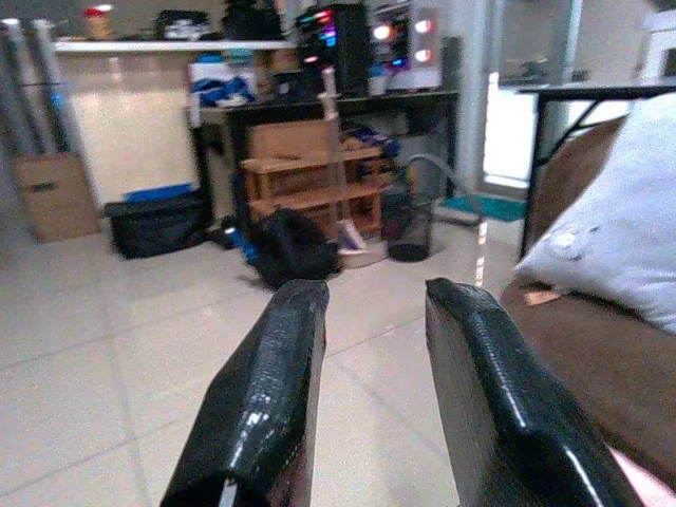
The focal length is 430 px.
Question: The point at 357,462 — depth, in mm? Roughly is fine.
Answer: 896

Question: Pick the farther one: the point at 577,338 or the point at 656,434.
Answer: point at 577,338

Question: Depth to the point at 146,465, please. In mm, please. Roughly is fine.
Answer: 924

Question: Tell me: the point at 536,267 or the point at 126,489, which is nearer the camera?
Answer: point at 536,267

Question: How far back from the lens is the point at 648,128, in mm? Roughly is fine.
Answer: 712

